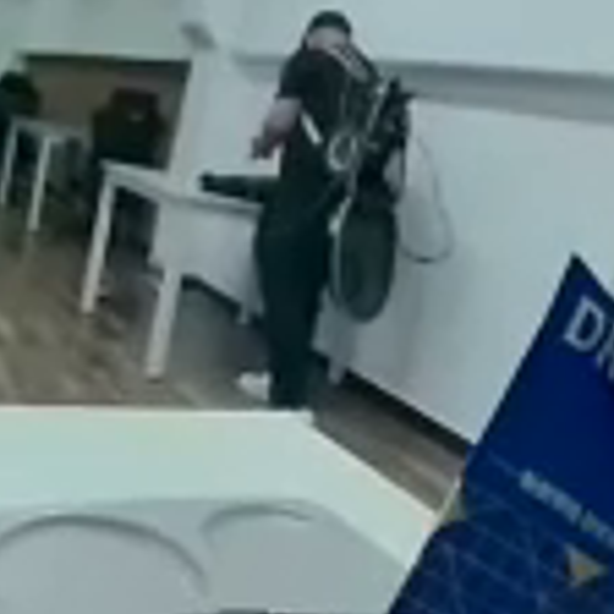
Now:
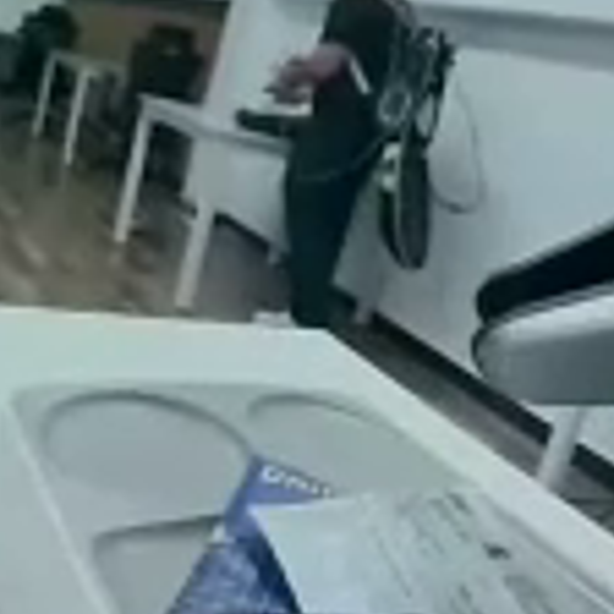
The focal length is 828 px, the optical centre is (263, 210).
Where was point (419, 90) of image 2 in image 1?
[370, 138]
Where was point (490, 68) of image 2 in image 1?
[451, 121]
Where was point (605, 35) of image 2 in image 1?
[563, 84]
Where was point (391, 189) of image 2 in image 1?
[343, 241]
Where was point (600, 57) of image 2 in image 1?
[559, 106]
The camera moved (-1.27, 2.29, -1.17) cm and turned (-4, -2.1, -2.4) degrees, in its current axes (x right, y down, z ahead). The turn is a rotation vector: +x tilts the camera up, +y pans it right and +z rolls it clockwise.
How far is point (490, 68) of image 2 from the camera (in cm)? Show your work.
Match in image 1: (451, 121)
Lens distortion: small
Corrected for the turn = (451, 121) rotated by (4, 2.1, 2.4) degrees = (490, 70)
Parallax in y = 70 − 68 = 2 px, too small to triangulate
Depth by eye ≈ 318.9 cm
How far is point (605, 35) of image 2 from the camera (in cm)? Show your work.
Match in image 1: (563, 84)
Lens distortion: too large to triangulate
Depth by eye ≈ 273.2 cm
